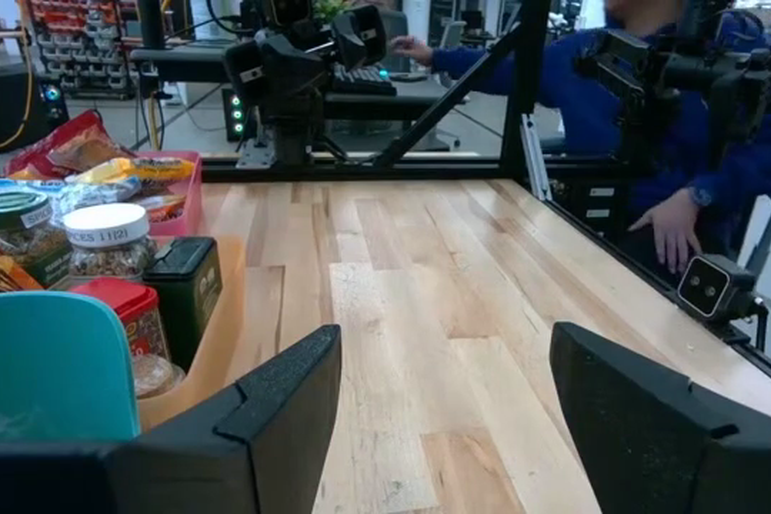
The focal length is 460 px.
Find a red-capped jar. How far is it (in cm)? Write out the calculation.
Pixel: (127, 297)
Edge pixels: (100, 277), (168, 349)
Apparent size = sqrt((168 - 100)**2 + (349 - 277)**2) = 99 px
Physical size ~ 5.6 cm
Depth = focal length * physical size / apparent size = 460 * 5.6 / 99 = 26.0 cm
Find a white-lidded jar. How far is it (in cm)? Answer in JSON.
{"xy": [106, 227], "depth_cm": 27.3}
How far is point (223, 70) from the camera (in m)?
1.074
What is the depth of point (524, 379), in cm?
33.3
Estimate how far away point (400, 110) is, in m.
1.169
